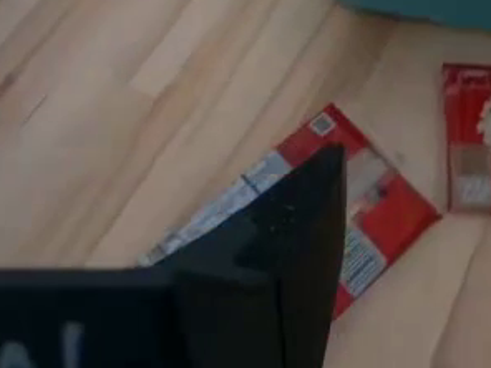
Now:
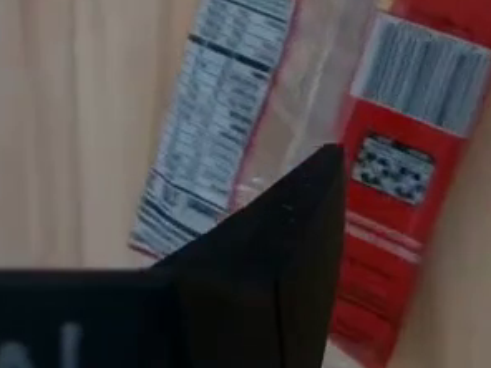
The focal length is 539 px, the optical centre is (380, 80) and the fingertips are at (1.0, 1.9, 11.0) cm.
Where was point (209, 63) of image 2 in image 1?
[246, 195]
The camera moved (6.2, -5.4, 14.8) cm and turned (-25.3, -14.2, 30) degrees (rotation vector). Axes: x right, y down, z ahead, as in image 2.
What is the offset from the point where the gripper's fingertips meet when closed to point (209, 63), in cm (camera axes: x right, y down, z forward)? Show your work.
In image 1: (246, 195)
Lens distortion: small
Without the rotation = (246, 195) rotated by (25.3, 14.2, -30) degrees = (391, -21)
Parallax in x = 391 - 209 = 182 px
Pixels from centre = 391 - 380 = 11 px
Depth = (focal length * move right - pixels from centre * move ahead) / parallax = (539 * 6.2 - 11 * 14.8) / 182 = (3341.8 - 162.8) / 182 = 3179 / 182 = 17.5 cm
Right of the camera = (x - centre x) * depth / focal length = (209 - 380) * 17.5 / 539 = -5.6 cm
Down from the camera = (y - centre y) * depth / focal length = (63 - 80) * 17.5 / 539 = -0.6 cm
From the fingertips = (right, down, depth) - fingertips = (-5.6, -0.6, 17.5) - (1.0, 1.9, 11.0) = (-6.6, -2.5, 6.5) cm
Between the fingers? no
